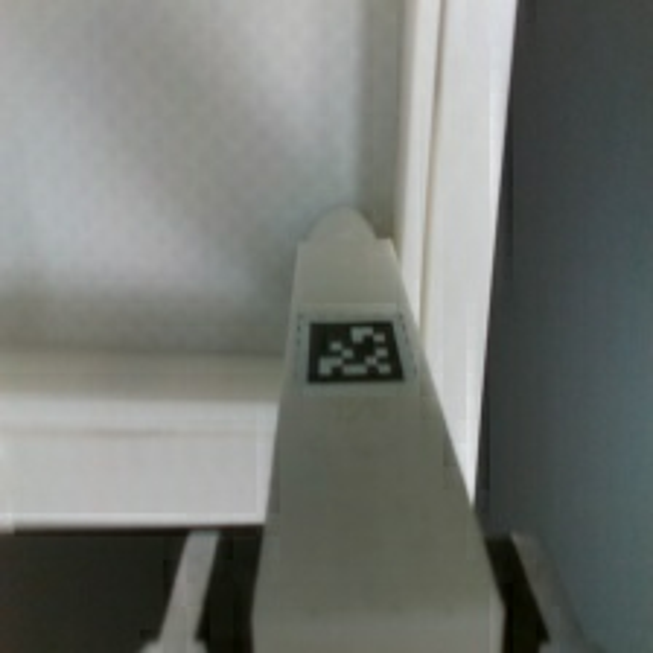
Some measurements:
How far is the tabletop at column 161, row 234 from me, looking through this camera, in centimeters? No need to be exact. The z-distance from the camera to the tabletop at column 161, row 234 is 18 centimeters.
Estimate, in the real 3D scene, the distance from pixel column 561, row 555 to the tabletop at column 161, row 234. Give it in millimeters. As the crow flies, pixel column 561, row 555 to the tabletop at column 161, row 234 is 191 millimeters.
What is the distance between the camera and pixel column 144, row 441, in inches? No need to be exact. The camera is separated from pixel column 144, row 441 by 7 inches.
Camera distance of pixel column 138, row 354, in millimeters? The camera sees pixel column 138, row 354 at a depth of 187 millimeters.
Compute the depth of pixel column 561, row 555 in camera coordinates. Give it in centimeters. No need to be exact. From the lens, pixel column 561, row 555 is about 21 centimeters away.
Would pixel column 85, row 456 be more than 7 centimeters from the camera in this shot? Yes.
